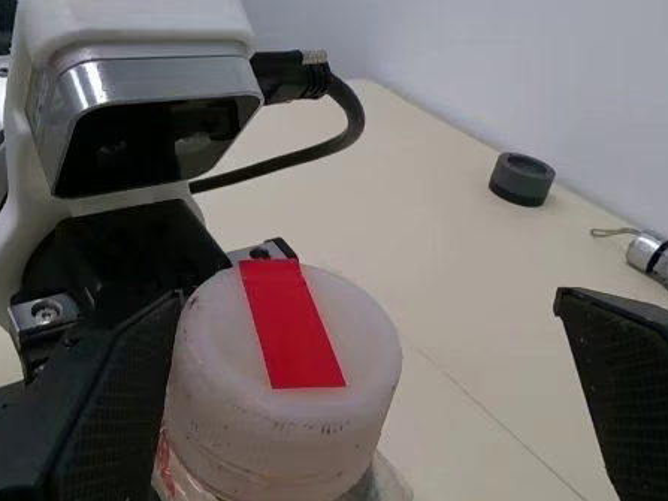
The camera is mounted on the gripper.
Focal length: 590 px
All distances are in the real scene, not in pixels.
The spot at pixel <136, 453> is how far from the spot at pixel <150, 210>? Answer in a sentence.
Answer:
I'd say 0.099 meters.
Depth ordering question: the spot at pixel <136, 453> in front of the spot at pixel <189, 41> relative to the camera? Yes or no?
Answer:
Yes.
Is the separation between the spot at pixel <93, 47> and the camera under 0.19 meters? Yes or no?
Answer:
Yes.
